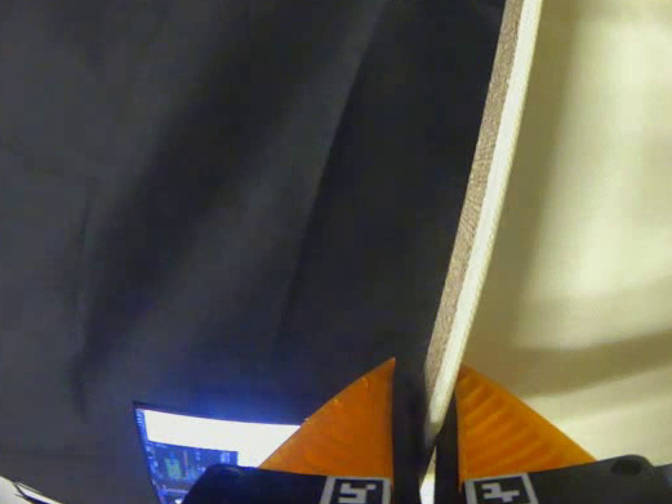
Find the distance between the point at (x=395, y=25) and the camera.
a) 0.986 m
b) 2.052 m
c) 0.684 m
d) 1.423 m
c) 0.684 m
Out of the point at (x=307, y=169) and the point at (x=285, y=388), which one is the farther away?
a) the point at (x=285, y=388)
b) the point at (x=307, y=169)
a) the point at (x=285, y=388)
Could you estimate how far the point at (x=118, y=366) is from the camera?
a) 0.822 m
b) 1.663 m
a) 0.822 m
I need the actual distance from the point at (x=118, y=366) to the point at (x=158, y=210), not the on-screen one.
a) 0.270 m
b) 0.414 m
b) 0.414 m
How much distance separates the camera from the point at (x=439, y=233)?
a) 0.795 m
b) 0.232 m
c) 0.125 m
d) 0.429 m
a) 0.795 m
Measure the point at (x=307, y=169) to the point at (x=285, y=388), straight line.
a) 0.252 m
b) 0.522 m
b) 0.522 m
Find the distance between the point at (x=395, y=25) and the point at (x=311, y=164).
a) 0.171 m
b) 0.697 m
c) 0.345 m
c) 0.345 m
